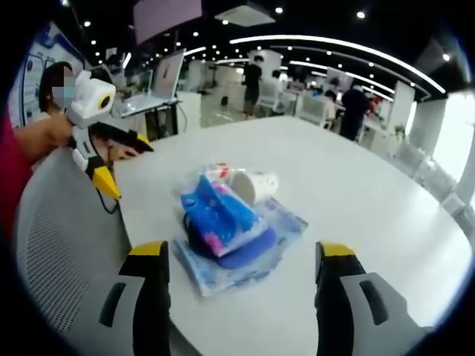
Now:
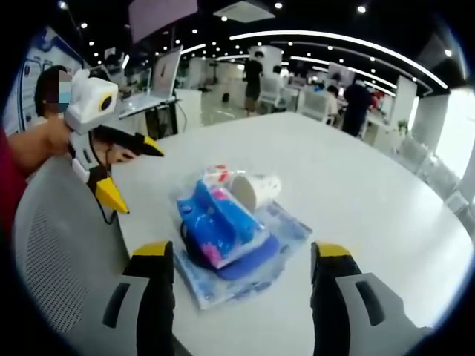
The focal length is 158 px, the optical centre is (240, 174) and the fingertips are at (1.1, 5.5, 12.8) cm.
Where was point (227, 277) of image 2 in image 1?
[227, 265]
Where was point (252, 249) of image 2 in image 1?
[252, 239]
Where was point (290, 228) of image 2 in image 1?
[287, 222]
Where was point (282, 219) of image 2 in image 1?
[279, 213]
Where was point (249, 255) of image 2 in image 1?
[249, 245]
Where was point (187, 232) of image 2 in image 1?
[190, 222]
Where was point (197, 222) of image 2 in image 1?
[200, 213]
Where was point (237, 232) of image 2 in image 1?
[237, 223]
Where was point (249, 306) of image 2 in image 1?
[249, 294]
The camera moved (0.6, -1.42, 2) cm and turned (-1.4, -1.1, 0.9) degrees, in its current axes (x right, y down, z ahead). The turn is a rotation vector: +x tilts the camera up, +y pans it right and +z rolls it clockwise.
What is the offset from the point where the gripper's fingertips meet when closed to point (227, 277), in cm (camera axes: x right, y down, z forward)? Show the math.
Match in image 1: (227, 265)
Lens distortion: too large to triangulate
Estimated depth ≈ 18.8 cm
Right of the camera ≈ -1.8 cm
Down from the camera ≈ 14.4 cm
From the fingertips = (right, down, depth) - fingertips = (-1.8, 14.4, 18.8) - (1.1, 5.5, 12.8) = (-2.9, 8.9, 6.0) cm
Would the fingertips close on that exact spot? no
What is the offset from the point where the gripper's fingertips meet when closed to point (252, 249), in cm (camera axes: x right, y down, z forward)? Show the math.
Match in image 1: (252, 239)
Lens distortion: too large to triangulate
Estimated depth ≈ 22.6 cm
Right of the camera ≈ 1.9 cm
Down from the camera ≈ 11.7 cm
From the fingertips = (right, down, depth) - fingertips = (1.9, 11.7, 22.6) - (1.1, 5.5, 12.8) = (0.8, 6.2, 9.8) cm
Would the fingertips close on that exact spot? no
